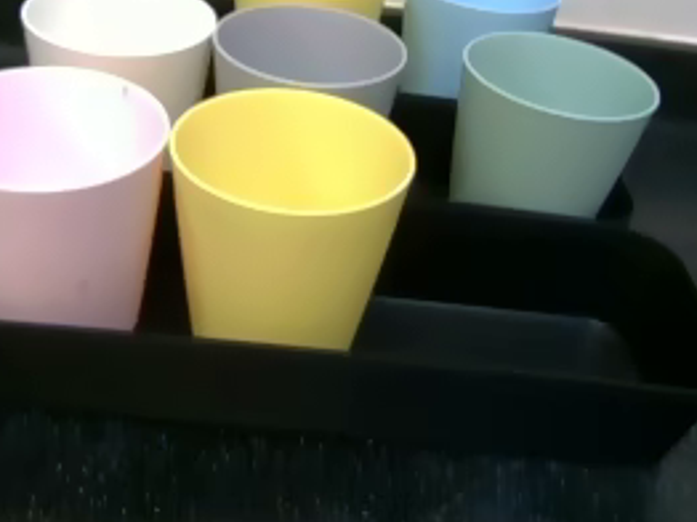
Measured from the camera, the pink cup located at <46, 193> is 234 mm away.
The real width of the yellow cup located at <288, 217> is roughly 64 mm.
The camera sees the yellow cup located at <288, 217> at a depth of 237 mm.
